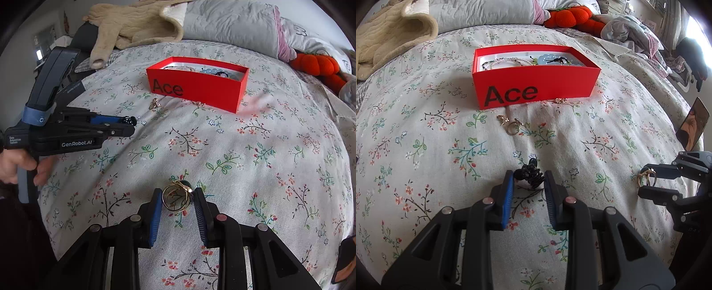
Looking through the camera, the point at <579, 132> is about 16 centimetres away.
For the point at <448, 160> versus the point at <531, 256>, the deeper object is the point at <448, 160>.
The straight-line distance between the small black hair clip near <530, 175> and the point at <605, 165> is 8 centimetres.
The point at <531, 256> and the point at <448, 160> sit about 12 centimetres from each other.
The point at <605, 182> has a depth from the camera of 12 centimetres.
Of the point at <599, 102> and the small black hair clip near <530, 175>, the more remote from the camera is the point at <599, 102>.
